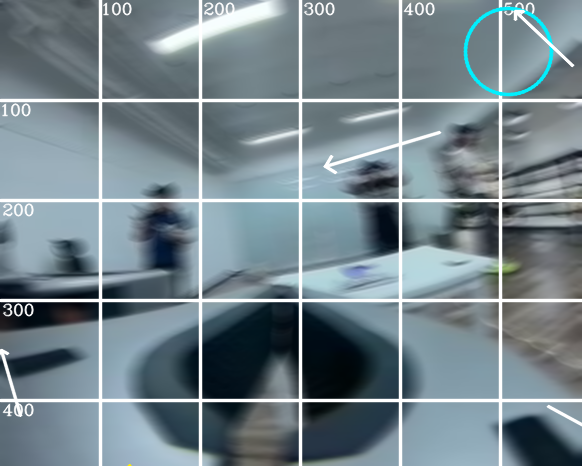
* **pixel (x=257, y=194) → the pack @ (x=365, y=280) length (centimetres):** 503
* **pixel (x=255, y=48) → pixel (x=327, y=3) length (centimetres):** 127
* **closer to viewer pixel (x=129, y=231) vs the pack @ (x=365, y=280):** pack @ (x=365, y=280)
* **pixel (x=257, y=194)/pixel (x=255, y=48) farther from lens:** pixel (x=257, y=194)
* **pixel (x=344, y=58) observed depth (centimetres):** 331
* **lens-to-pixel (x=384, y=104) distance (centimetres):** 491
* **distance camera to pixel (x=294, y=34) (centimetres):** 256
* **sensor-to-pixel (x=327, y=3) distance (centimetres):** 203
